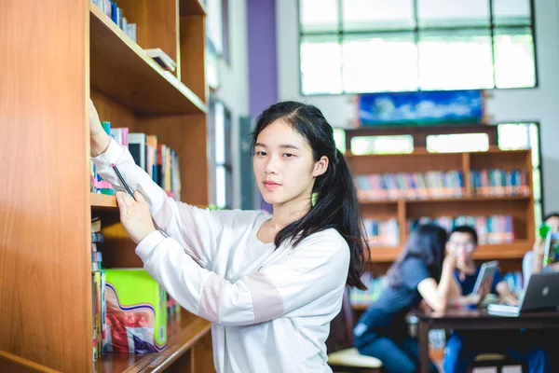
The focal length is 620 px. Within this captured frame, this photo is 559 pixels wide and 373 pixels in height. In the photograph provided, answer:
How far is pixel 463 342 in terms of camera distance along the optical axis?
3.59 meters

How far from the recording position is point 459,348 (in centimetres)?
358

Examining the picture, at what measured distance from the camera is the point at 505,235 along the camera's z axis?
6590 millimetres

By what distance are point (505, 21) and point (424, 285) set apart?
512cm

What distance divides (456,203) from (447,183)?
0.93ft

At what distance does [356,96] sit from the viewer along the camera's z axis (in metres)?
7.14

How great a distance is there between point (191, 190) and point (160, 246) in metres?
1.03

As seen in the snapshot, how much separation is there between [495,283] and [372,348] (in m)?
1.05

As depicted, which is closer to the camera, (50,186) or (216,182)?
(50,186)

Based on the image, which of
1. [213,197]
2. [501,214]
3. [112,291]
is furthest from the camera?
[501,214]

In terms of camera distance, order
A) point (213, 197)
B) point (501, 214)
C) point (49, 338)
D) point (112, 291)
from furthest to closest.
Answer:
point (501, 214) → point (213, 197) → point (112, 291) → point (49, 338)

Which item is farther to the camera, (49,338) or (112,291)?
(112,291)

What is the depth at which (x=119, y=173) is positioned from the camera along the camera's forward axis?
148 centimetres

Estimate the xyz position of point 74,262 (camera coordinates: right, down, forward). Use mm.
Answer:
(-392, 146, 1183)

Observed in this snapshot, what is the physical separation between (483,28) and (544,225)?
3.63m

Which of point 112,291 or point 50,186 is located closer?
point 50,186

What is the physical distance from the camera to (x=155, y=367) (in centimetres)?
148

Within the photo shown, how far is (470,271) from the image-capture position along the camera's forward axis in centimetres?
413

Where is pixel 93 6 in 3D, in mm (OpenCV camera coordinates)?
(-375, -364, 1244)

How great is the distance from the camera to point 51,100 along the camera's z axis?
1.20 metres

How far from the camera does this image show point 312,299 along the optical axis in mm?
1430

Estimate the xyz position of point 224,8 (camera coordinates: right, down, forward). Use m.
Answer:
(-0.53, -1.72, 5.97)

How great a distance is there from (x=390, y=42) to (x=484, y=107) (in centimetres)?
139
